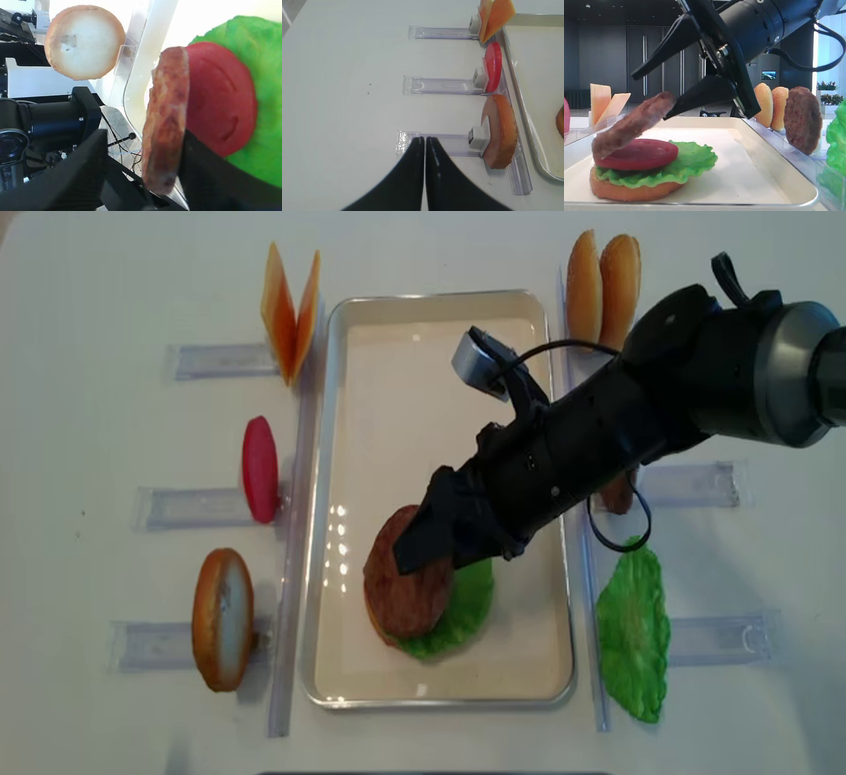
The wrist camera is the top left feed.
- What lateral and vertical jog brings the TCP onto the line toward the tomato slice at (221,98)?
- Correction is 0.052 m right and 0.016 m up.
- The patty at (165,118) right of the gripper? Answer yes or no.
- yes
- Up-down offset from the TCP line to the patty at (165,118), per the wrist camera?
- Moving 0.021 m up aligns it.
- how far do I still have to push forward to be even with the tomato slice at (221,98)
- It's 0.027 m.
